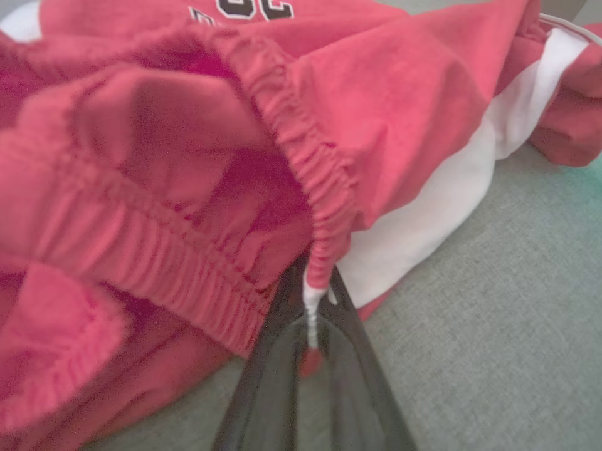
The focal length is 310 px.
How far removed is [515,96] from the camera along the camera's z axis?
0.137m

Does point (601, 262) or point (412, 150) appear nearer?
point (412, 150)

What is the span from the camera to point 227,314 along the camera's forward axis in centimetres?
8.0

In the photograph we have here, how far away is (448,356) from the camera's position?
11.0 centimetres

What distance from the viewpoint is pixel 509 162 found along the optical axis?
7.05 inches

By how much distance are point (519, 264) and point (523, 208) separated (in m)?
0.038

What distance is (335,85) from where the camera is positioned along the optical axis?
9.6cm

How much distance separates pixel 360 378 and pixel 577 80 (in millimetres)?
166

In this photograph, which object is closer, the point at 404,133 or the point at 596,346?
the point at 404,133

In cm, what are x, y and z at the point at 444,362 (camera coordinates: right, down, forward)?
(5.3, 5.1, 10.9)

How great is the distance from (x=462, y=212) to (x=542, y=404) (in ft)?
0.269

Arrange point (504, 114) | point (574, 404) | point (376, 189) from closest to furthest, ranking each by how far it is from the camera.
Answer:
point (376, 189)
point (574, 404)
point (504, 114)

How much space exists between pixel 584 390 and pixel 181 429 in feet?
0.521

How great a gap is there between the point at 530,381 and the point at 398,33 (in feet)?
0.456

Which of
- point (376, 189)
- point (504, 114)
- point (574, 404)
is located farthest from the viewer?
point (504, 114)

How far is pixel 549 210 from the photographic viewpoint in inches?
6.57

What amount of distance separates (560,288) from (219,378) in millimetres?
160

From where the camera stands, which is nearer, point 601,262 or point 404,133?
point 404,133

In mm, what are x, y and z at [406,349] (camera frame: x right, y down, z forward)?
(38, 45, 108)

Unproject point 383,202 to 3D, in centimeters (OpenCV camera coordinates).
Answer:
(2.5, -0.7, 9.2)

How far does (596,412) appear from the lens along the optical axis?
11.5cm

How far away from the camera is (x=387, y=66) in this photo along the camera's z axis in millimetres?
99

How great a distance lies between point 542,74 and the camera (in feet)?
0.418
